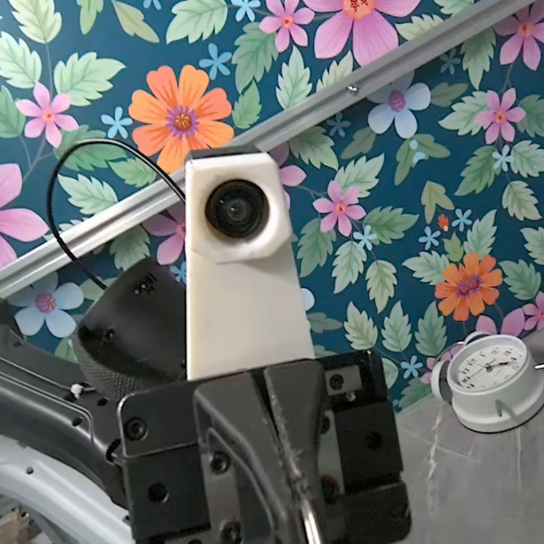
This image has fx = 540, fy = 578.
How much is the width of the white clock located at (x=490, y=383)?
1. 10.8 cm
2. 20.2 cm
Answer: 1
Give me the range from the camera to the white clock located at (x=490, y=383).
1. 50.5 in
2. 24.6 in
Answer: 2
